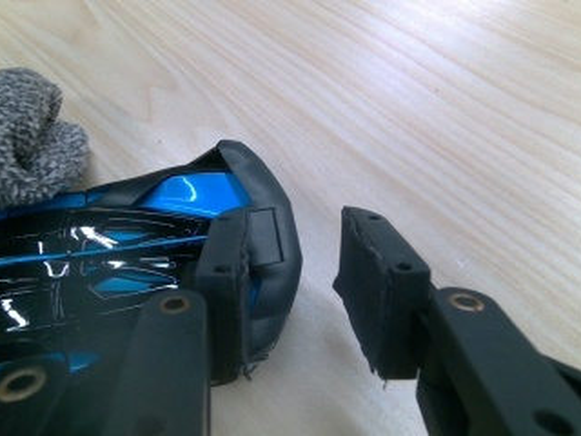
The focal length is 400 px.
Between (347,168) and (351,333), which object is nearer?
(351,333)

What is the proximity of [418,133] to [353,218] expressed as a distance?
9.2 centimetres

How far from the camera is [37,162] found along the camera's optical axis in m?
0.121

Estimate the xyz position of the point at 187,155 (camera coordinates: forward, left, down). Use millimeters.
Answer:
(164, 44, -27)

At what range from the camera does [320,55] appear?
199 millimetres

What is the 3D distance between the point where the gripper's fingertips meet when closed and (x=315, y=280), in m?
0.029

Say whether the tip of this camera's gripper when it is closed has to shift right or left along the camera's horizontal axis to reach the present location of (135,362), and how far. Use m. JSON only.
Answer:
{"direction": "left", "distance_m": 0.022}

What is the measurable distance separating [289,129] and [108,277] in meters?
0.106

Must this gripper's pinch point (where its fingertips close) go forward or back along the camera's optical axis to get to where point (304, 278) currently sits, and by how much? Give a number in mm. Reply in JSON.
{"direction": "forward", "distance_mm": 24}

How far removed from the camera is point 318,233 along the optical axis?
0.146 metres

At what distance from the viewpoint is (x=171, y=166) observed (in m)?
0.162

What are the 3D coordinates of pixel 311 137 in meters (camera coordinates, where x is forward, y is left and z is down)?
(0.171, -0.009, -0.035)

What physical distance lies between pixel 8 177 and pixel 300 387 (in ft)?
0.361

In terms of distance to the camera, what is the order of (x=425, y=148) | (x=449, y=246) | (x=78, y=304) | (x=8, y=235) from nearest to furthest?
(x=78, y=304), (x=8, y=235), (x=449, y=246), (x=425, y=148)

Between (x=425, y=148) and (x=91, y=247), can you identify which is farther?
(x=425, y=148)

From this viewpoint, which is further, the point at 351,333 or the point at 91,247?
the point at 351,333

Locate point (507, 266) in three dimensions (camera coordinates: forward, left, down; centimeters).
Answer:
(14.1, -7.4, 1.6)

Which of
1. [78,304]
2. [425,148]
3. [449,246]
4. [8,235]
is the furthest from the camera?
[425,148]

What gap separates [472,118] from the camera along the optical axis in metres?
0.177

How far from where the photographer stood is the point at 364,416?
0.377 feet

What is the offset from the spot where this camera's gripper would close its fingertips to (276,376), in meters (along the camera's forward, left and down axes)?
(0.007, 0.005, 0.042)

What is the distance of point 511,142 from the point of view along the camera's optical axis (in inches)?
6.69

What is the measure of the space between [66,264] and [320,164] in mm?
103

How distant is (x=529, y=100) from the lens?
0.183 metres

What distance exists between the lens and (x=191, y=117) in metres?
0.176

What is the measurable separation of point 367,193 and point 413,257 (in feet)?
0.258
